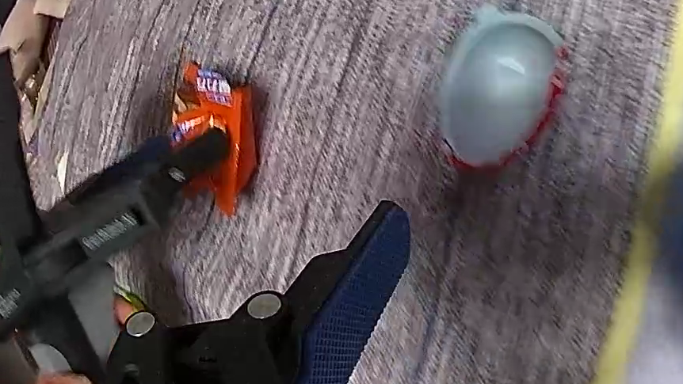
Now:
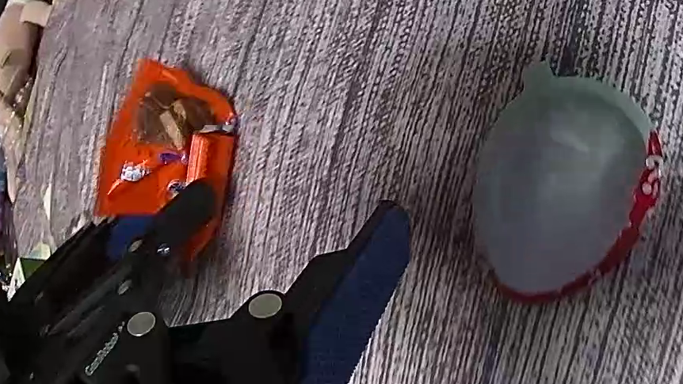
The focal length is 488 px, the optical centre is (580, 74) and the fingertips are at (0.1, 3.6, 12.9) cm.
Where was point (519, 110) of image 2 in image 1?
[474, 37]
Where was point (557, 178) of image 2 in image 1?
[497, 78]
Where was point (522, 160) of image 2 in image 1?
[474, 68]
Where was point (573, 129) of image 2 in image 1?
[509, 46]
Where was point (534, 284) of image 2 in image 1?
[481, 158]
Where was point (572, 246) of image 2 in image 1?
[508, 128]
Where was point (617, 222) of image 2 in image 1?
[539, 106]
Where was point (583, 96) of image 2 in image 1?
[517, 25]
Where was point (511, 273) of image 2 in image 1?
[465, 151]
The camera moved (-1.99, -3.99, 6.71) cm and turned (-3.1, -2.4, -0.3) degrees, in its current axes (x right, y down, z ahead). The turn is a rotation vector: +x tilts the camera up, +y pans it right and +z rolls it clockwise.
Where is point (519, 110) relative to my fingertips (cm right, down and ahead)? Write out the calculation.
Same point in image 1: (474, 37)
Lens distortion: small
Corrected for the turn = (474, 37) rotated by (3.1, 2.4, 0.3) degrees = (495, 10)
Parallax in y = 10 - 110 = -100 px
Pixels from centre = 10 - 74 = -64 px
Depth = (focal length * move down - pixels from centre * move ahead) / parallax = (488 * (-3.99) - (-64) * 6.71) / (-100) = (-1947.12 - (-429.44)) / (-100) = -1517.68 / (-100) = 15.2 cm
Right of the camera = (x - centre x) * depth / focal length = (519 - 580) * 15.2 / 488 = -1.9 cm
Down from the camera = (y - centre y) * depth / focal length = (110 - 74) * 15.2 / 488 = 1.1 cm
From the fingertips = (right, down, depth) - fingertips = (-1.9, 1.1, 15.2) - (0.1, 3.6, 12.9) = (-2.0, -2.5, 2.3) cm
Between the fingers? no
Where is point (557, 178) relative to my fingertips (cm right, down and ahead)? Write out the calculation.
Same point in image 1: (497, 78)
Lens distortion: small
Corrected for the turn = (497, 78) rotated by (3.1, 2.4, 0.3) degrees = (518, 51)
Parallax in y = 51 - 178 = -127 px
Pixels from centre = 51 - 74 = -23 px
Depth = (focal length * move down - pixels from centre * move ahead) / parallax = (488 * (-3.99) - (-23) * 6.71) / (-127) = (-1947.12 - (-154.33)) / (-127) = -1792.79 / (-127) = 14.1 cm
Right of the camera = (x - centre x) * depth / focal length = (557 - 580) * 14.1 / 488 = -0.7 cm
Down from the camera = (y - centre y) * depth / focal length = (178 - 74) * 14.1 / 488 = 3.0 cm
From the fingertips = (right, down, depth) - fingertips = (-0.7, 3.0, 14.1) - (0.1, 3.6, 12.9) = (-0.8, -0.6, 1.2) cm
Between the fingers? maybe
